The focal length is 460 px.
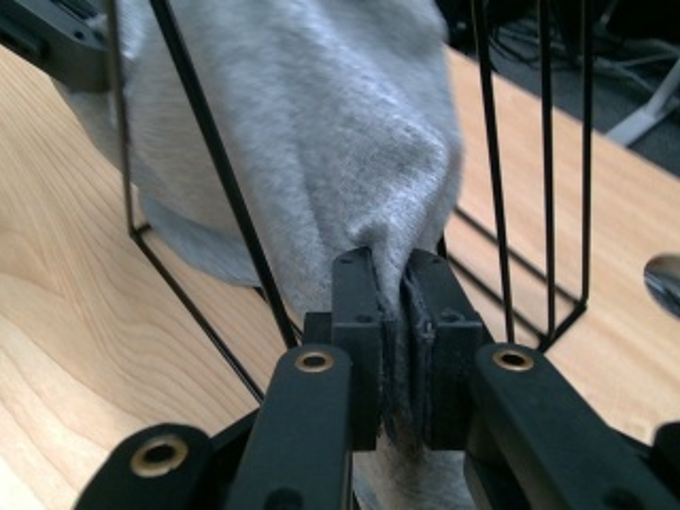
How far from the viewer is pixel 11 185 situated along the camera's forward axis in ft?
0.90

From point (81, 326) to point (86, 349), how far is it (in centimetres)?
1.3

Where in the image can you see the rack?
(536, 192)

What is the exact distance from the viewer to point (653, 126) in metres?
1.39

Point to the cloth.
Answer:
[324, 137]

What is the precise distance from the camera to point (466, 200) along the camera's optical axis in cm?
29.0

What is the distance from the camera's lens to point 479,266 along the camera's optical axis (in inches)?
10.26

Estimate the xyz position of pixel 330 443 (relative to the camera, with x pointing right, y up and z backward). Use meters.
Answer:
(-0.001, -0.022, -0.054)

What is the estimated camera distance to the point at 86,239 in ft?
0.83

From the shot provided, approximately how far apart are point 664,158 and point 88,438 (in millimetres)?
1568

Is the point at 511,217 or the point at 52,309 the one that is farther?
the point at 511,217

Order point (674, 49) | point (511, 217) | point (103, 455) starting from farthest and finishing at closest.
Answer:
point (674, 49) → point (511, 217) → point (103, 455)

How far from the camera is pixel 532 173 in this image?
0.31 meters

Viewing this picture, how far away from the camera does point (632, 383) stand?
8.78 inches

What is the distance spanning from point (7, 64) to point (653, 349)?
1.515 feet

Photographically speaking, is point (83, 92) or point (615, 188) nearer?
point (83, 92)

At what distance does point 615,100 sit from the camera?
1460 mm

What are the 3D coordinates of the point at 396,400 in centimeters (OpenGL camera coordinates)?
(1.1, -2.9, -9.1)
